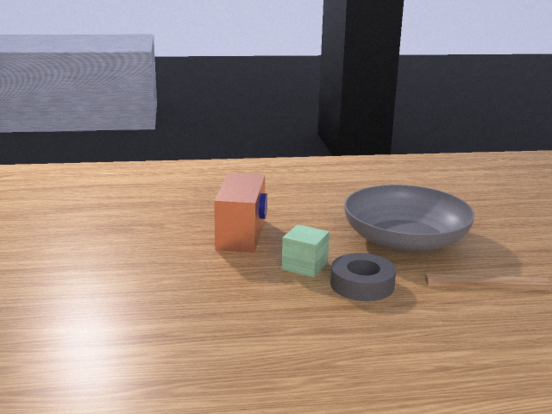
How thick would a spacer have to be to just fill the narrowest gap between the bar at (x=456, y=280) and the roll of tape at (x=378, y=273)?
3.2 centimetres
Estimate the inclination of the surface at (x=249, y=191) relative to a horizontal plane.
0 deg
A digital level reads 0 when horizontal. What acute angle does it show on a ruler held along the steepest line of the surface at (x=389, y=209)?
38 deg
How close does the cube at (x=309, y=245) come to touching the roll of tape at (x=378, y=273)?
1.6 centimetres
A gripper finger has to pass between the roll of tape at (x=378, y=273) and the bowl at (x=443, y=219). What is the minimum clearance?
2.3 centimetres
